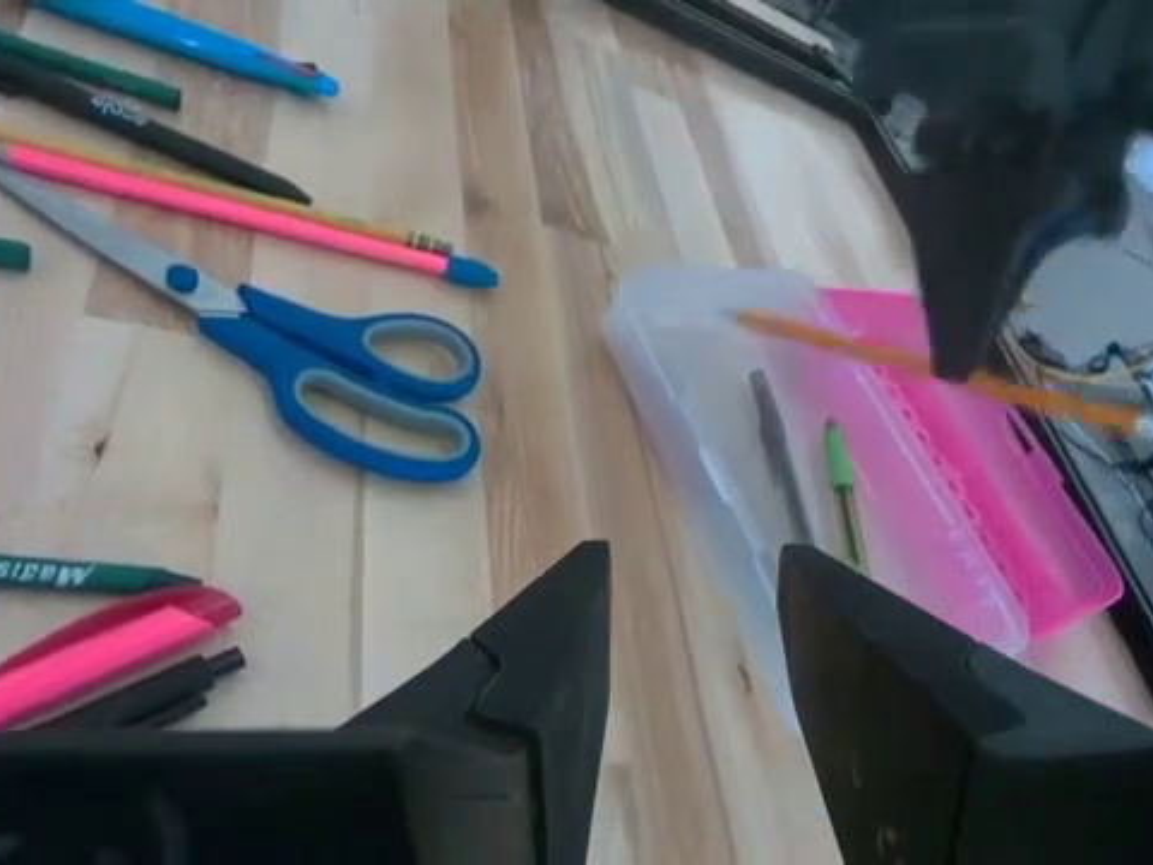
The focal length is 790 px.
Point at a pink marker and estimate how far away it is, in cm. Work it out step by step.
Pixel: (145, 628)
Endpoints: (30, 647), (59, 708)
Size in pixels = √((59 - 30)² + (708 - 647)²) = 68 px
Real size ≈ 1.6 cm
Depth = focal length × real size / size in pixels = 790 × 1.6 / 68 = 18.6 cm
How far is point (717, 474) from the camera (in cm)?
30.6
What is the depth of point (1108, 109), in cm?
25.7
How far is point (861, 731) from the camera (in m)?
0.079
